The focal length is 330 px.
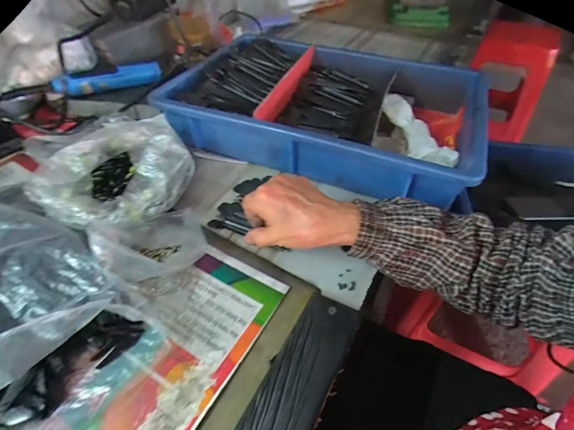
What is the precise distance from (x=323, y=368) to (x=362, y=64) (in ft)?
1.761

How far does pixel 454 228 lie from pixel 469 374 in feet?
0.817

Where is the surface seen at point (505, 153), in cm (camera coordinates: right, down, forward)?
(41.7, -11.8, 63.3)

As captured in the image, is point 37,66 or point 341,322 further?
point 37,66

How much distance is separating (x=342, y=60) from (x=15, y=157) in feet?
1.824

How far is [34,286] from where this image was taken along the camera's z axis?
28.8 cm

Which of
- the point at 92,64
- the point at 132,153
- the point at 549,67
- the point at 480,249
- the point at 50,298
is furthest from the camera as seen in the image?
the point at 549,67

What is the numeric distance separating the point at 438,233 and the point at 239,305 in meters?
0.196

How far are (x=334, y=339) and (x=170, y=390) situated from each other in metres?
0.143

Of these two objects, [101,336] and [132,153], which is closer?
[101,336]

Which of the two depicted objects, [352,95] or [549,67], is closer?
[352,95]

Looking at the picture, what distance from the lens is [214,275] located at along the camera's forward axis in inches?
13.74

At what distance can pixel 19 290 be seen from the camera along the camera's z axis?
0.931 feet

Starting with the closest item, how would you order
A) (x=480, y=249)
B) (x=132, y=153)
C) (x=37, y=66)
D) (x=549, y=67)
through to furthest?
1. (x=480, y=249)
2. (x=132, y=153)
3. (x=37, y=66)
4. (x=549, y=67)

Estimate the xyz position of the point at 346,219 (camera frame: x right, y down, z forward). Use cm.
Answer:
(5.5, 0.5, 30.6)

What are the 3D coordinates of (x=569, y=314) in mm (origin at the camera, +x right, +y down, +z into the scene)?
(230, 81, 270)

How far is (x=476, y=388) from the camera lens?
428mm

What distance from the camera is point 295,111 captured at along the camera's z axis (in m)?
0.535

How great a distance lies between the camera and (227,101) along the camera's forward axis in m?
0.501

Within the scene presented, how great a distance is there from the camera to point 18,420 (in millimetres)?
249

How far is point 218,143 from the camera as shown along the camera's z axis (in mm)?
485

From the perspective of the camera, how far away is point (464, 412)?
40.4cm

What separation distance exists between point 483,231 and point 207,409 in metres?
0.294
